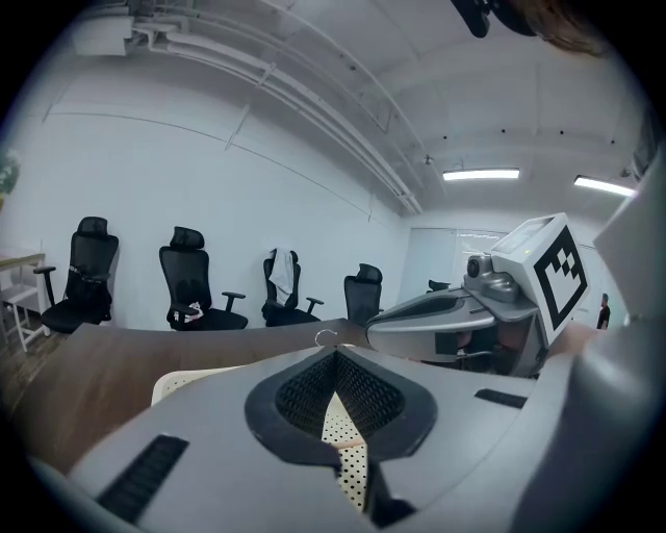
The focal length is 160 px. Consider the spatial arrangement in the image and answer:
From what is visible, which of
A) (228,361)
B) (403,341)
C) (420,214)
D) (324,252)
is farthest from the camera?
(420,214)

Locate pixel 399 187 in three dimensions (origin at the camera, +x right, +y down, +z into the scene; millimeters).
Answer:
(1240, -1509, 2622)

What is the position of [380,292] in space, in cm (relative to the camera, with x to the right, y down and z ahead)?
(48.3, 23.7, 154.5)

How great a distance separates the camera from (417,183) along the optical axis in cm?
312.5

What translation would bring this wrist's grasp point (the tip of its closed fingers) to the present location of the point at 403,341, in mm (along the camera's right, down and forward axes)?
(49, 6, 4)

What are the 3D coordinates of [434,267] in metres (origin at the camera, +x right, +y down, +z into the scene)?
(2.194, -0.036, 3.049)

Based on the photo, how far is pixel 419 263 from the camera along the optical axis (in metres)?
3.29

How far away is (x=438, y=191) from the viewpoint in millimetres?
3074

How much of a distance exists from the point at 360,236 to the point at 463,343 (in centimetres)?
269.5

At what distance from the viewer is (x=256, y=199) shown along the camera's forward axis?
155.6 cm

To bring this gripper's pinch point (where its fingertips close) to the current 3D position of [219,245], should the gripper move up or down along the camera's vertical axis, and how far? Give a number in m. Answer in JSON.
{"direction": "up", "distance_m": 0.292}

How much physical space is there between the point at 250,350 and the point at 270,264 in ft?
4.24

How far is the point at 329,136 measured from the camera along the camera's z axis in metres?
2.02

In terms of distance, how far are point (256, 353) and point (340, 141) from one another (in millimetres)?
2366

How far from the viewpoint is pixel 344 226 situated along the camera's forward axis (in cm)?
243.0

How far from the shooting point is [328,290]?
7.676 feet

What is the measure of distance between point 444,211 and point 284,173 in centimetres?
334.6

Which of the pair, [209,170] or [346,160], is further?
[346,160]

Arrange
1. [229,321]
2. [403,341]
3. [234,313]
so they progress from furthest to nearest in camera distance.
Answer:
[234,313] → [229,321] → [403,341]

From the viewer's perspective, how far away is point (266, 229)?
5.527ft

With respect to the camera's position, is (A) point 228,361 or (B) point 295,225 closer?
(A) point 228,361

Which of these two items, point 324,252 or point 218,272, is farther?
point 324,252

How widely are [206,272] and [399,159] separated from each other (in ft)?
12.09

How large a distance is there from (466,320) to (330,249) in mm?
2223

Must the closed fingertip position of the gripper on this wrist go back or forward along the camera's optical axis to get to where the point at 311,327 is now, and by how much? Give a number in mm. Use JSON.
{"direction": "forward", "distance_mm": 620}

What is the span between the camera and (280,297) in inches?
66.96

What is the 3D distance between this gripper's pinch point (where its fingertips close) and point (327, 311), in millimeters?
2331
